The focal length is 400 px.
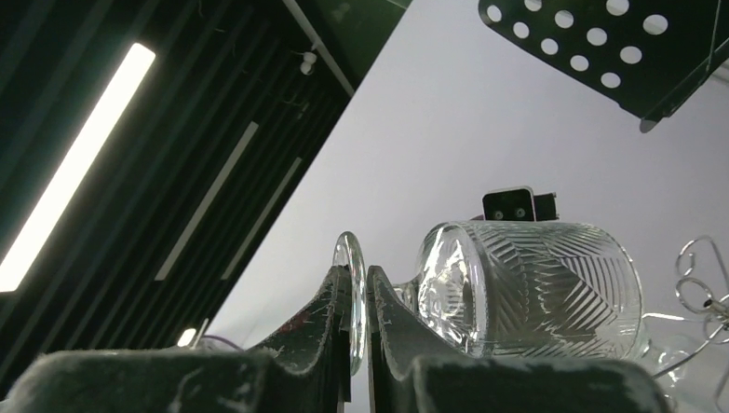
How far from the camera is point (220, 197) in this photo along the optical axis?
105.18 inches

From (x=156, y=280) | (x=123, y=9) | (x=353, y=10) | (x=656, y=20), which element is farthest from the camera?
(x=156, y=280)

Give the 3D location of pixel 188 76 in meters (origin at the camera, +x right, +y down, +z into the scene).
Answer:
(-0.860, -0.632, 1.984)

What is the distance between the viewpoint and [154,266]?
2473 millimetres

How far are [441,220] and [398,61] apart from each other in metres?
0.358

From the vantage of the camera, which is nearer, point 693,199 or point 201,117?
point 693,199

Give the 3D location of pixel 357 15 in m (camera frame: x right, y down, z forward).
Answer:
(-0.035, -1.017, 2.162)

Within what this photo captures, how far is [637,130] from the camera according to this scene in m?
0.740

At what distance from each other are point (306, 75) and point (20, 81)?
1.600 meters

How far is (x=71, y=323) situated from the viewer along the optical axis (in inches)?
85.31

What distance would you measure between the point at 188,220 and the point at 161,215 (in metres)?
0.200

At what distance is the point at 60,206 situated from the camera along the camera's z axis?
1715 mm

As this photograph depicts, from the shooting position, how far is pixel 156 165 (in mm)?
2067

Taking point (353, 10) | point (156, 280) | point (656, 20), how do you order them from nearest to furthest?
1. point (656, 20)
2. point (353, 10)
3. point (156, 280)

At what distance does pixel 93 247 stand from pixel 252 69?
4.137ft

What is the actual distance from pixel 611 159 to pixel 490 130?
9.02 inches

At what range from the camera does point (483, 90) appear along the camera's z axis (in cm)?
82.1

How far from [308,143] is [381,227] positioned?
2.363m

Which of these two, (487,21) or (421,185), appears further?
(421,185)

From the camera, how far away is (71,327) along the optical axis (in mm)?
2171

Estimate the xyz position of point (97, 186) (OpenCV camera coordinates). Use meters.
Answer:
(-1.239, -0.090, 1.870)

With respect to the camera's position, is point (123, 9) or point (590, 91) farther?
point (123, 9)

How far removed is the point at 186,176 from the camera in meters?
2.320
